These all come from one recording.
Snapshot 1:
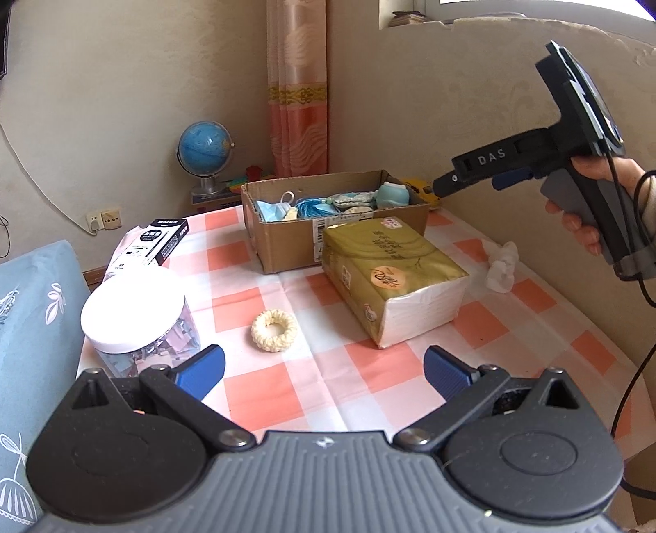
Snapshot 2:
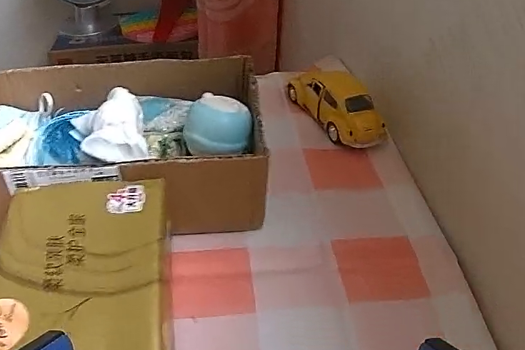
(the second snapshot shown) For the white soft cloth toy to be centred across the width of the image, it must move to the right.
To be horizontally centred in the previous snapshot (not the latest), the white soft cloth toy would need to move left.
